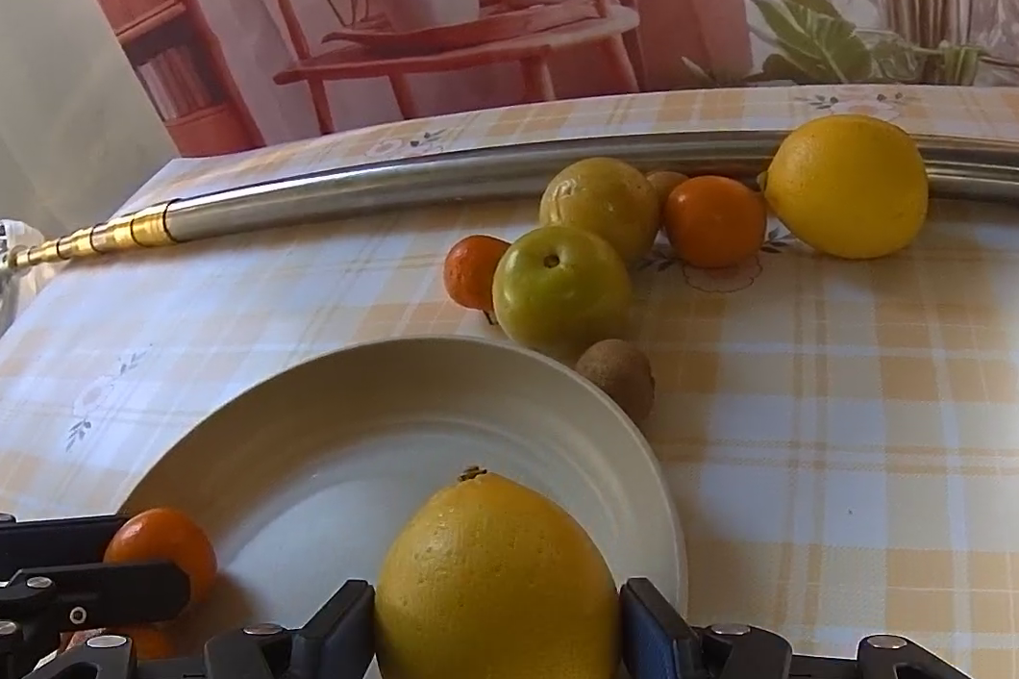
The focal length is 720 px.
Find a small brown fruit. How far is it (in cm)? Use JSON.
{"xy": [613, 362], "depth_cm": 21.7}
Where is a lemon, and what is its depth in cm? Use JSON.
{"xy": [848, 188], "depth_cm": 22.0}
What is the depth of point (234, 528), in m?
0.242
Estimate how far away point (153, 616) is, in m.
0.185
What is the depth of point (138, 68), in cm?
86.2
